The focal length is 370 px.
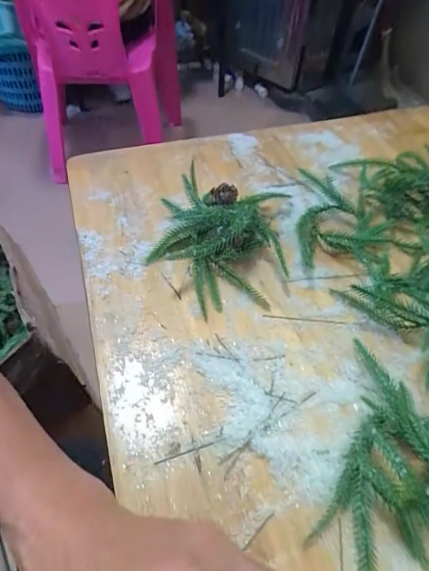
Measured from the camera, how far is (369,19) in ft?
5.867

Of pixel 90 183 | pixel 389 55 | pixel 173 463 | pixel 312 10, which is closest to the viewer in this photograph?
pixel 173 463

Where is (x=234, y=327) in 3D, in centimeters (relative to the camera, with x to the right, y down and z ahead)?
(1.7, 3.7, 32.8)

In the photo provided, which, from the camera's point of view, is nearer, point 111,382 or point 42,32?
point 111,382

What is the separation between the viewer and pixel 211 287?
1.149ft

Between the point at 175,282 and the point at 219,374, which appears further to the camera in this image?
the point at 175,282

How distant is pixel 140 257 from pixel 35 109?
1.875 metres

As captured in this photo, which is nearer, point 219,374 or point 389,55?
point 219,374

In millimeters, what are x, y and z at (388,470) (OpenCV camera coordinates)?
(110, 117, 237)

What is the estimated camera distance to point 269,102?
6.628ft

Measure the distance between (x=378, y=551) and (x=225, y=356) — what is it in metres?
0.161

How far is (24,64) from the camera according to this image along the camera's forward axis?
1.573 metres

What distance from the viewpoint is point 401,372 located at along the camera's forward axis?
30.8cm

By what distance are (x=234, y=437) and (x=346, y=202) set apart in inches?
10.69

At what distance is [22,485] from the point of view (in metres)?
0.204

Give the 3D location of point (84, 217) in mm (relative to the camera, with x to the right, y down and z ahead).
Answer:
(-140, -74, 403)

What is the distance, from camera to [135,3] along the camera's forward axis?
1207mm

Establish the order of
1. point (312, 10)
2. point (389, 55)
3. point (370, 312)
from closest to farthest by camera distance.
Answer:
point (370, 312) < point (312, 10) < point (389, 55)

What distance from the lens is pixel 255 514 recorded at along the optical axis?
24.5 cm

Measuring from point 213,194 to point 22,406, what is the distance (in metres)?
0.241

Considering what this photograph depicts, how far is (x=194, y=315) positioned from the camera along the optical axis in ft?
1.102

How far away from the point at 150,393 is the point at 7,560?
6.07 inches

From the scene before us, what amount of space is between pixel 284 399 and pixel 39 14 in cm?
144.0
